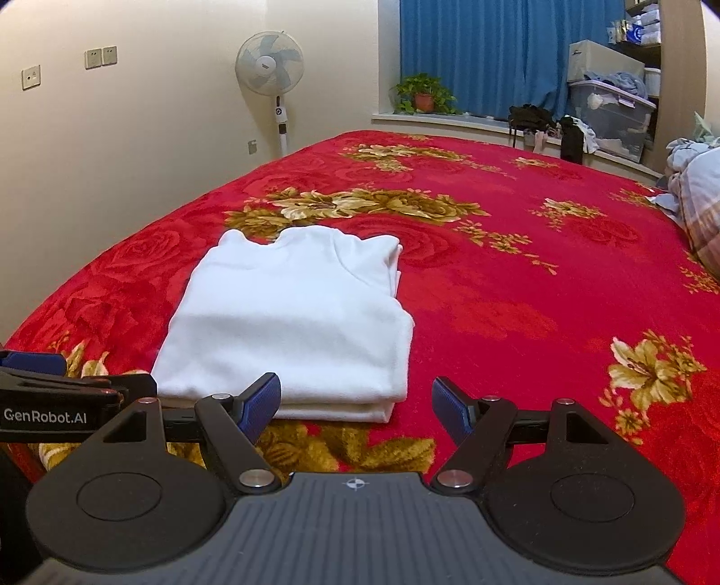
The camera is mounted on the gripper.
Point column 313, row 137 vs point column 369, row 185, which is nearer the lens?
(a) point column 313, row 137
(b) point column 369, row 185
(b) point column 369, row 185
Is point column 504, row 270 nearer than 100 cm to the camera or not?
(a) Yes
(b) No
(a) Yes
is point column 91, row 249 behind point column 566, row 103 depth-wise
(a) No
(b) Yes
(a) No
